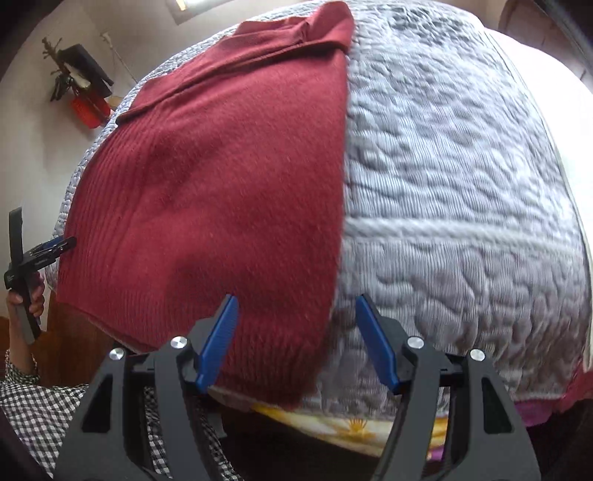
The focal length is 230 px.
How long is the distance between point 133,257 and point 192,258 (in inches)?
3.78

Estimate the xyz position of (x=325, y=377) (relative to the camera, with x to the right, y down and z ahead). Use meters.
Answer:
(0.018, 0.084, 0.123)

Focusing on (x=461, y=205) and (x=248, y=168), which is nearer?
(x=461, y=205)

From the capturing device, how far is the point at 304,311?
12.4 cm

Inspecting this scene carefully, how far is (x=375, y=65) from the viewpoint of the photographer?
0.190 meters

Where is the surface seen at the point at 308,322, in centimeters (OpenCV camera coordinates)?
(0.6, 4.5, 12.2)

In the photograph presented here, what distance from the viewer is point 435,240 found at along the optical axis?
11.9cm

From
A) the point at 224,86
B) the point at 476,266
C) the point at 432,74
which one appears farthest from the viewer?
the point at 224,86

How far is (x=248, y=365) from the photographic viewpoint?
13.2 cm

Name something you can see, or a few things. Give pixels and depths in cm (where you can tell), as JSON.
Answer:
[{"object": "checked sleeve", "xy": [41, 407]}, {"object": "colourful sheet", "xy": [352, 426], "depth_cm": 12.6}]

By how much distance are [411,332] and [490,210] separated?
0.102 meters

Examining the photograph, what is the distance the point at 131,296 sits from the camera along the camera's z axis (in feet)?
0.589

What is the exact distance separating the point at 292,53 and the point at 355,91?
125 millimetres

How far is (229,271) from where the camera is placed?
0.148m

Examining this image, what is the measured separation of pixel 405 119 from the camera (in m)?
0.161

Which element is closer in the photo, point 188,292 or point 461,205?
point 461,205

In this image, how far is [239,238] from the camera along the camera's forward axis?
6.02 inches

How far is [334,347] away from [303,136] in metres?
0.148
